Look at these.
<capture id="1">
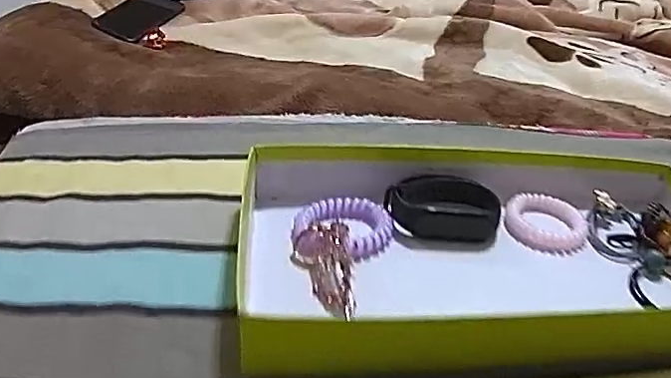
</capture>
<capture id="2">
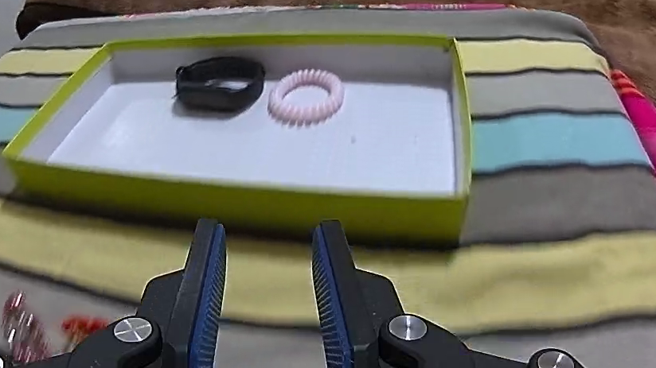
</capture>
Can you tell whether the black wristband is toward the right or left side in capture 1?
right

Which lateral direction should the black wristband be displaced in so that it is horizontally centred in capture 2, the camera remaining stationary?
right

